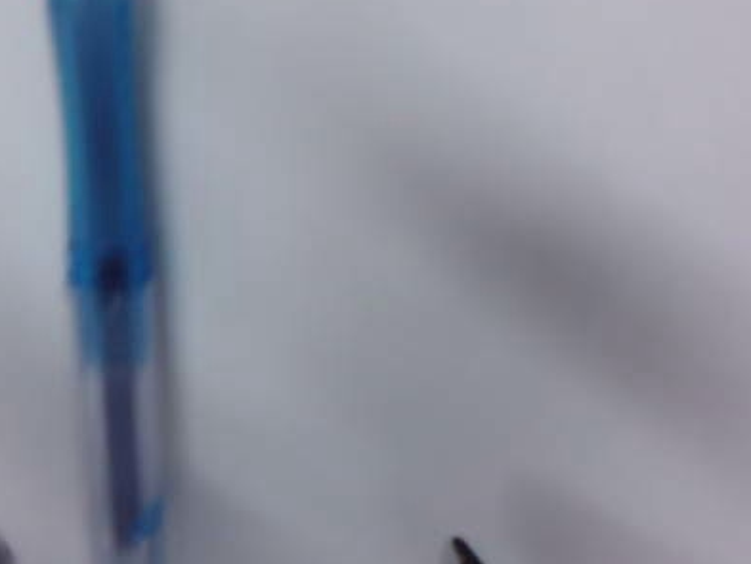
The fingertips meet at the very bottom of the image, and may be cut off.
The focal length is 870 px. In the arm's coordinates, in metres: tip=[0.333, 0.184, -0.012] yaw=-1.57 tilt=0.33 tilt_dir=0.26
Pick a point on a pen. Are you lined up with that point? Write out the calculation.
Pen: pixel (111, 272)
Where the gripper would land: (269, 420)
Gap right in the picture: about -0.020 m
Gap up in the picture: about 0.023 m
Picture right, in the arm's axes = (cos(yaw), sin(yaw)) = (cos(-1.57), sin(-1.57)) = (0.001, -1.000)
Picture up, in the arm's axes = (-sin(yaw), cos(yaw)) = (1.000, 0.001)
Move = gap right * picture right + gap up * picture up = -0.020 * (0.001, -1.000) + 0.023 * (1.000, 0.001) = (0.023, 0.020) m
New position = tip + move = (0.333, 0.184) + (0.023, 0.020) = (0.356, 0.204) m
Length of the move = sqrt(0.023^2 + 0.020^2) = 0.030 m
Lined up (within 0.02 m)? 0.030 >= 0.02, so no
